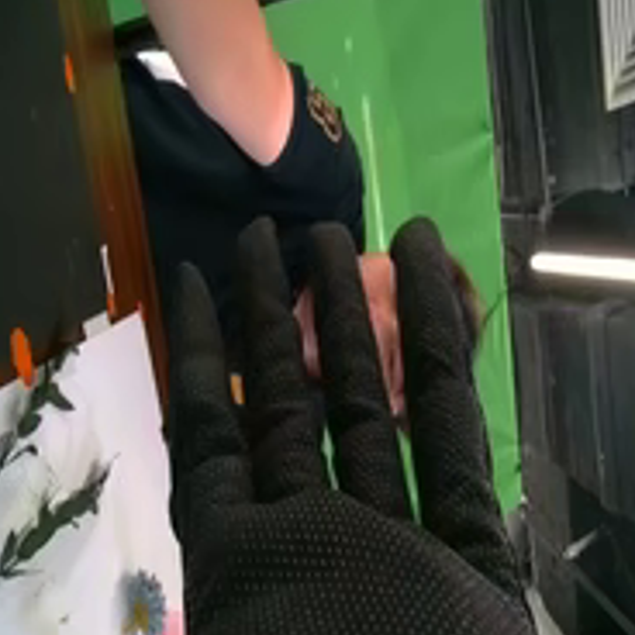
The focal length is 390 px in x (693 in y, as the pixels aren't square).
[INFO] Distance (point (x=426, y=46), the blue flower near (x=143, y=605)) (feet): 5
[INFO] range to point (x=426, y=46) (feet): 5
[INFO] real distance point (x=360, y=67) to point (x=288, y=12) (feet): 1
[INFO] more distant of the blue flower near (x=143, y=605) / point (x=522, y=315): point (x=522, y=315)
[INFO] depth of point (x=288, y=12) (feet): 4
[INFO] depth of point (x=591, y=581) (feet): 8
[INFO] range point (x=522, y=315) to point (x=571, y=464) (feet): 2
